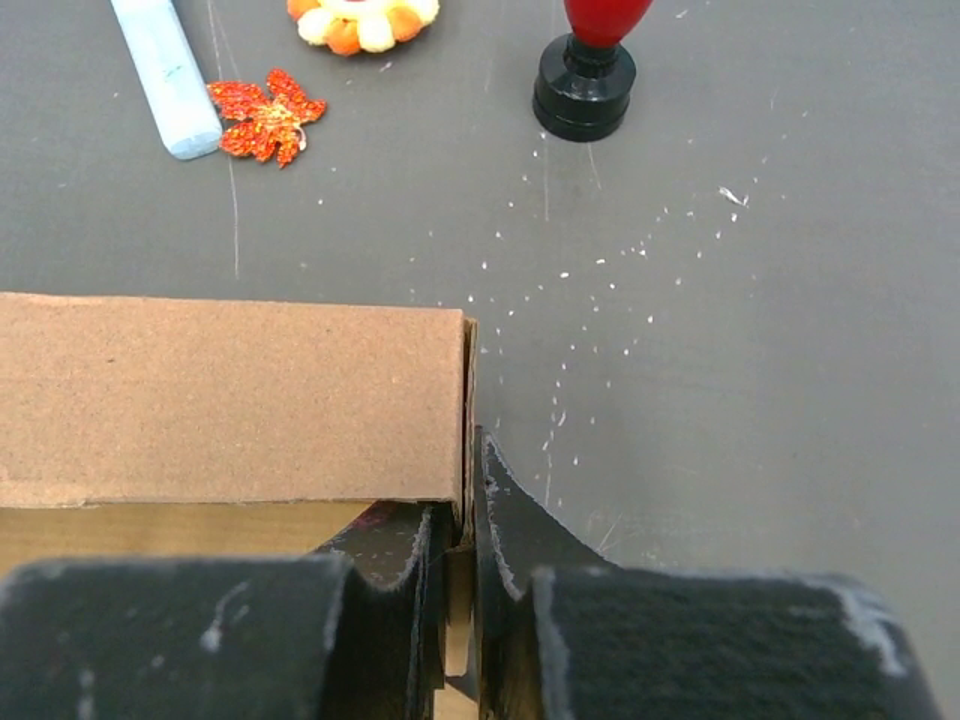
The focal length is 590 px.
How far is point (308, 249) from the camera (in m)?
0.23
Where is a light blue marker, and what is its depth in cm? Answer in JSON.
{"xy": [185, 116], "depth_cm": 23.3}
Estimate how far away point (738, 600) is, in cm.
3.2
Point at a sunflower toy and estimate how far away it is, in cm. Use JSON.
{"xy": [348, 26], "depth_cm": 25.0}
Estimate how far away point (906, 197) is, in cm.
24.6
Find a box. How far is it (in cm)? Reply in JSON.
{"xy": [171, 426], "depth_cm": 10.1}
